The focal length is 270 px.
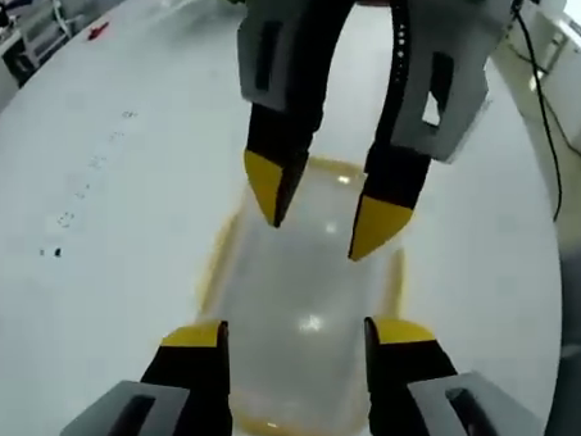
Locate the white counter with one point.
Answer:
(48, 207)

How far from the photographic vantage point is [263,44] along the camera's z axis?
0.286ft

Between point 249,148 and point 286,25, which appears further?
point 249,148

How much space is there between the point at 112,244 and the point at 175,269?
0.08m

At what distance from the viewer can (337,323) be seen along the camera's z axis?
205mm

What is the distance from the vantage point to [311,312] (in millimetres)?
210

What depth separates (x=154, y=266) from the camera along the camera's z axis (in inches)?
8.79

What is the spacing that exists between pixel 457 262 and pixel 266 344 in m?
0.19

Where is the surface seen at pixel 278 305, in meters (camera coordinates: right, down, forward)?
(-0.009, 0.071, 0.212)

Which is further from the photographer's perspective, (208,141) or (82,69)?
(82,69)

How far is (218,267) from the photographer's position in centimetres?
22.5

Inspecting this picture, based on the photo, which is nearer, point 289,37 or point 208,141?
point 289,37

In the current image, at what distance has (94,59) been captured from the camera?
407 millimetres

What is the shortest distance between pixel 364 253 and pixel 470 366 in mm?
182

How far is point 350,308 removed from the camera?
211mm

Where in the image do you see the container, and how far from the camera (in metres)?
[298,322], 0.206 metres

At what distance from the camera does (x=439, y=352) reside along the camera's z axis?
0.240 ft

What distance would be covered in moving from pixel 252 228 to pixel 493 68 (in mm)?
584

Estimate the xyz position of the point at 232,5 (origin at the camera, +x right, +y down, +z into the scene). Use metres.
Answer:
(-0.138, -0.481, 0.474)
